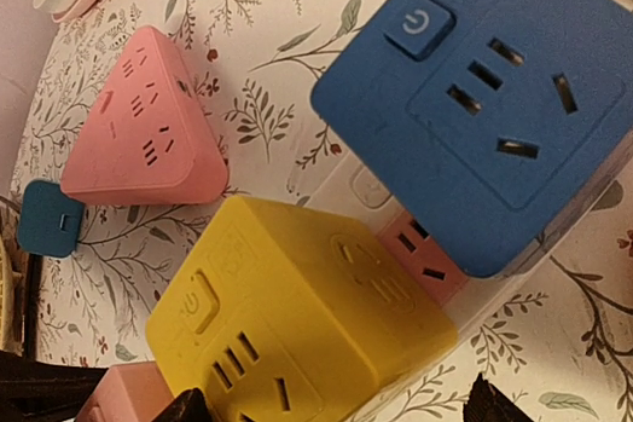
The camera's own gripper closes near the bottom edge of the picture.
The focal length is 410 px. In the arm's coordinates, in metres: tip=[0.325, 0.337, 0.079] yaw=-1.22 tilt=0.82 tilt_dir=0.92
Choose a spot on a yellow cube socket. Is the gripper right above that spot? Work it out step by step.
Yellow cube socket: at (289, 316)
Where the gripper would land: (338, 410)
Gap right in the picture ≈ -0.001 m
Gap up in the picture ≈ 0.025 m
Picture right, in the arm's axes = (cos(yaw), sin(yaw)) = (cos(-1.22), sin(-1.22)) = (0.344, -0.939)
Picture up, in the arm's axes = (-sin(yaw), cos(yaw)) = (0.939, 0.344)
Move = gap right · picture right + gap up · picture up = -0.001 · (0.344, -0.939) + 0.025 · (0.939, 0.344) = (0.023, 0.010) m
Goal = tip + move = (0.325, 0.337) + (0.023, 0.010) = (0.348, 0.347) m
Distance to move = √(0.023² + 0.010²) = 0.025 m
Lined up (within 0.02 m)? 0.025 ≥ 0.02, so no
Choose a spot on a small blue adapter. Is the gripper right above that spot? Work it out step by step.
Small blue adapter: at (495, 93)
Where the gripper would land: (338, 410)
Gap right in the picture ≈ 0.045 m
Gap up in the picture ≈ 0.064 m
Picture right, in the arm's axes = (cos(yaw), sin(yaw)) = (cos(-1.22), sin(-1.22)) = (0.344, -0.939)
Picture up, in the arm's axes = (-sin(yaw), cos(yaw)) = (0.939, 0.344)
Move = gap right · picture right + gap up · picture up = 0.045 · (0.344, -0.939) + 0.064 · (0.939, 0.344) = (0.076, -0.020) m
Goal = tip + move = (0.325, 0.337) + (0.076, -0.020) = (0.401, 0.317) m
Distance to move = √(0.076² + (-0.020)²) = 0.079 m
Lined up (within 0.02 m)? 0.079 ≥ 0.02, so no
